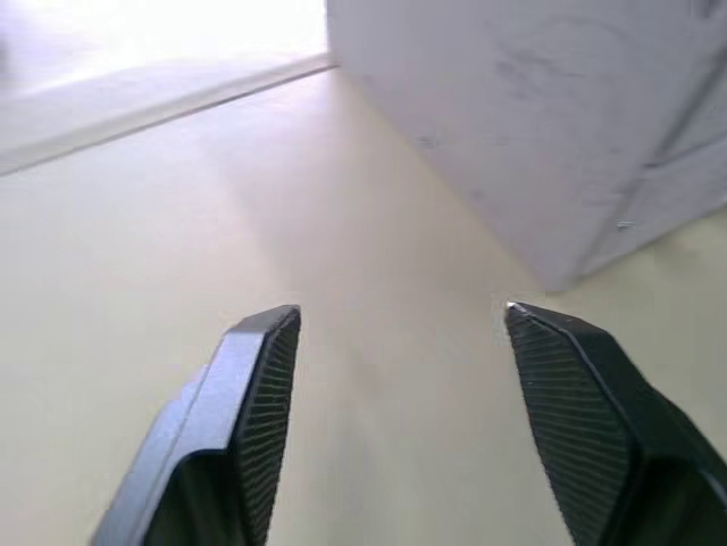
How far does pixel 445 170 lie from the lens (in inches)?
7.80

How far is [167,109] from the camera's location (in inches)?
9.20

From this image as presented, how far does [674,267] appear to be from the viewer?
0.547 ft

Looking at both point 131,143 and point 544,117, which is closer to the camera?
point 544,117

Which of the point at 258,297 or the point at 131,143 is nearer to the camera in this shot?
the point at 258,297

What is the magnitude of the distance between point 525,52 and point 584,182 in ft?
0.139

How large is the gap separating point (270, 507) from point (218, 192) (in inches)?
6.03

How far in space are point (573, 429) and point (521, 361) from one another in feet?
0.079

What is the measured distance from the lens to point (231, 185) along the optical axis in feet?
0.656

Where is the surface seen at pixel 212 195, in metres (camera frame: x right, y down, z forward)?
(-0.066, -0.034, 0.197)

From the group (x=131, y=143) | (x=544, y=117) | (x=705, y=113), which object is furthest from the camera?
(x=131, y=143)

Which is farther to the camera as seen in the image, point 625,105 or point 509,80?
point 509,80

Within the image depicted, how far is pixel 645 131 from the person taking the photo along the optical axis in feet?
0.360

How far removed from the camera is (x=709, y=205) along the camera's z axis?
176 millimetres

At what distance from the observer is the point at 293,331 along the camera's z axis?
9.1 cm

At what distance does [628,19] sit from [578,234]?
6.4cm

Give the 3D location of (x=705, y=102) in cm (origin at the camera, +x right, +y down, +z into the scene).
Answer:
(8.0, -3.9, 10.3)

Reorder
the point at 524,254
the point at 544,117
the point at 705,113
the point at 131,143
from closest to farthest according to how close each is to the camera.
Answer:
the point at 705,113
the point at 544,117
the point at 524,254
the point at 131,143

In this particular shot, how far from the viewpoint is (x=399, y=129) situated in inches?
8.74

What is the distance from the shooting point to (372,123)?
0.744 feet

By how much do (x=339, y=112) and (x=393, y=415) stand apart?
0.165m

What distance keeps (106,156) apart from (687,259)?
0.257 m

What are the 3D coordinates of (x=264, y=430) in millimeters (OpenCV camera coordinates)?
(-15, 24, 68)
